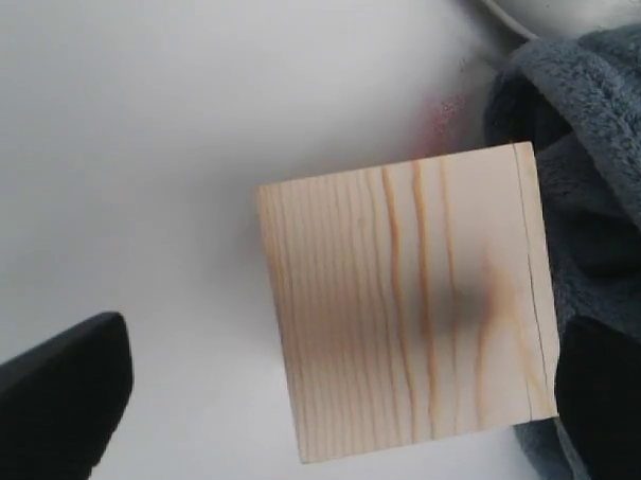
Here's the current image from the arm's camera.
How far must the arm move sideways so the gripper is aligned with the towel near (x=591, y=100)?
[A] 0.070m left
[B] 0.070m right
B
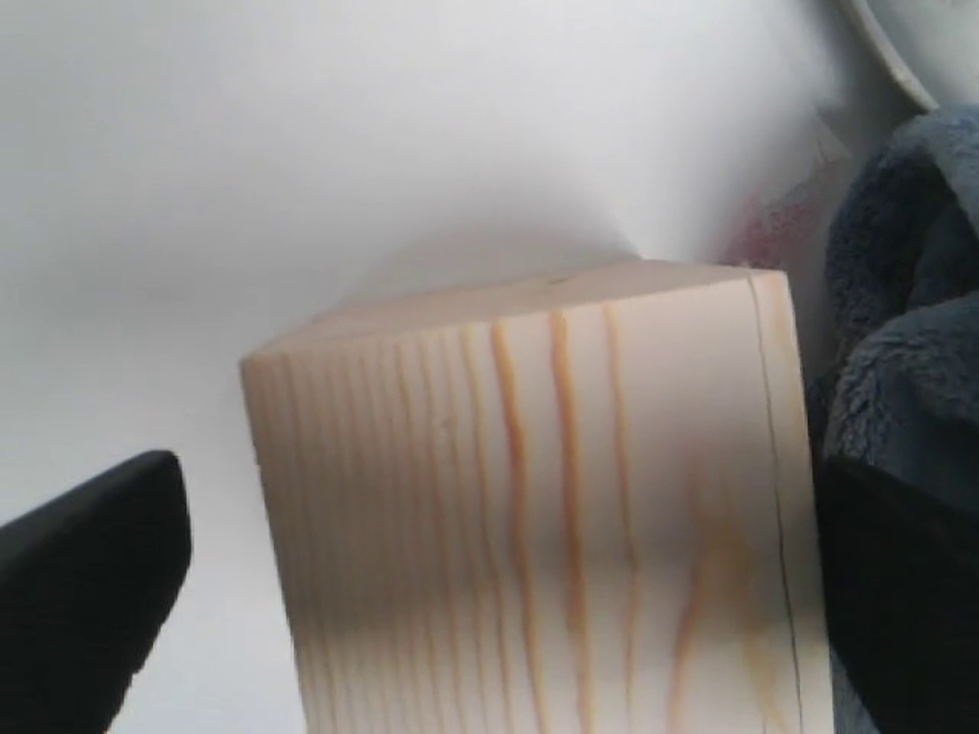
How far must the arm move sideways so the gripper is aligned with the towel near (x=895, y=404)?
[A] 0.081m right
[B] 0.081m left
A
